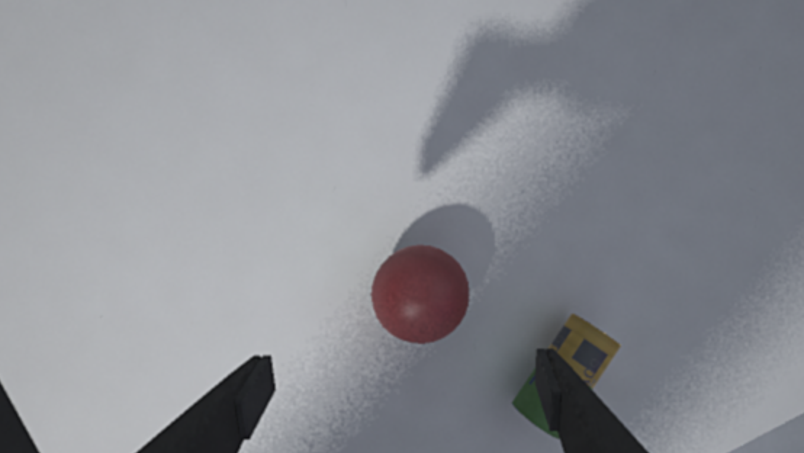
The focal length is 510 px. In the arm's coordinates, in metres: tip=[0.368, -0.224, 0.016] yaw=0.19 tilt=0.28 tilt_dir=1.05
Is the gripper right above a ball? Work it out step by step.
Ball: pixel (420, 294)
Going straight down, the gripper lands at: (385, 312)
Error right in the picture ≈ 0.012 m
Error up in the picture ≈ 0.007 m
Picture right, in the arm's axes = (cos(yaw), sin(yaw)) = (cos(0.19), sin(0.19)) = (0.982, 0.189)
Picture up, in the arm's axes = (-sin(yaw), cos(yaw)) = (-0.189, 0.982)
Move = error right × picture right + error up × picture up = 0.012 × (0.982, 0.189) + 0.007 × (-0.189, 0.982) = (0.010, 0.009) m
Goal = tip + move = (0.368, -0.224) + (0.010, 0.009) = (0.378, -0.215) m
Length of the move = √(0.010² + 0.009²) = 0.013 m
Lined up (within 0.02 m)? 0.013 < 0.02, so yes
